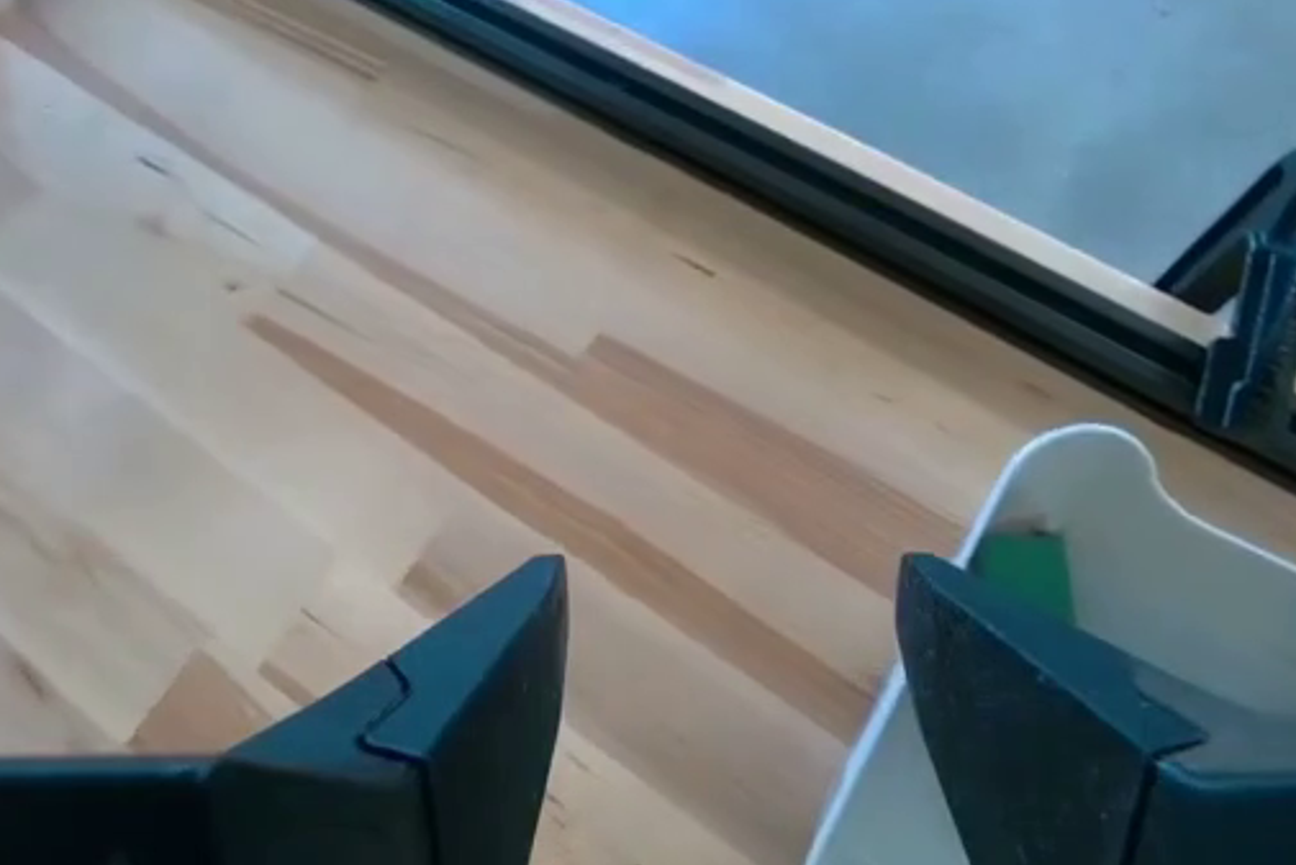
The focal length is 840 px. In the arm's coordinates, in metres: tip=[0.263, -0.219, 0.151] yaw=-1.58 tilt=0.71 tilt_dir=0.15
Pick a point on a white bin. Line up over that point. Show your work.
White bin: at (1258, 632)
Where the gripper would land: (761, 678)
Gap right in the image ≈ 0.141 m
Gap up in the image ≈ 0.011 m
Image right, in the arm's axes = (cos(yaw), sin(yaw)) = (cos(-1.58), sin(-1.58)) = (-0.009, -1.000)
Image up, in the arm's axes = (-sin(yaw), cos(yaw)) = (1.000, -0.009)
Move = gap right × image right + gap up × image up = 0.141 × (-0.009, -1.000) + 0.011 × (1.000, -0.009) = (0.010, -0.141) m
Target = tip + move = (0.263, -0.219) + (0.010, -0.141) = (0.273, -0.360) m
Length of the move = √(0.010² + (-0.141)²) = 0.141 m
Lined up before the move (within 0.02 m)? 0.141 ≥ 0.02, so no
